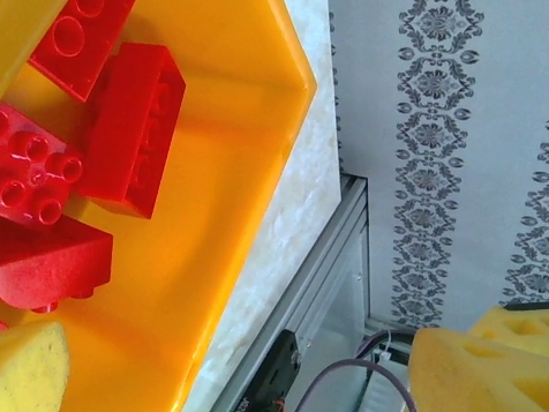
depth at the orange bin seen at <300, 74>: 17 centimeters
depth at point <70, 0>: 14 centimeters
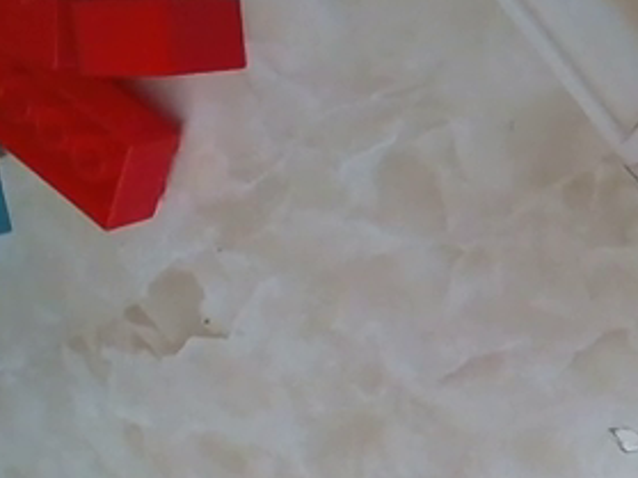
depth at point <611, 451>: 23 centimeters
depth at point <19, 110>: 30 centimeters
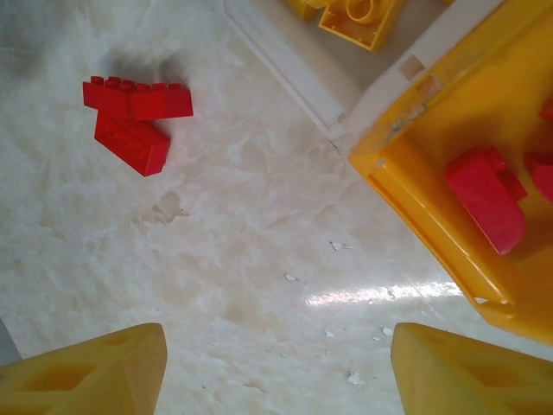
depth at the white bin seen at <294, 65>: 17 centimeters
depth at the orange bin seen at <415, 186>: 16 centimeters
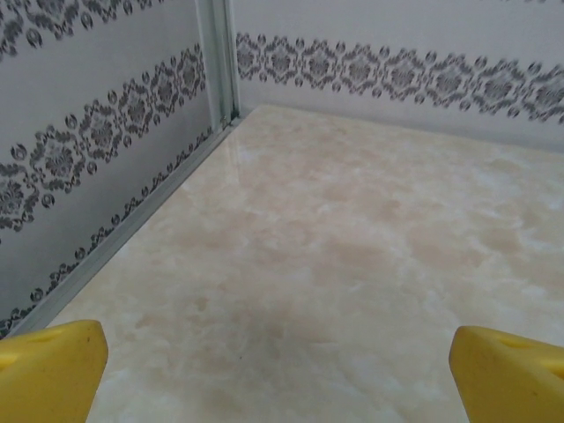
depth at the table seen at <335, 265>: 33 centimeters
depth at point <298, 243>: 35 centimeters
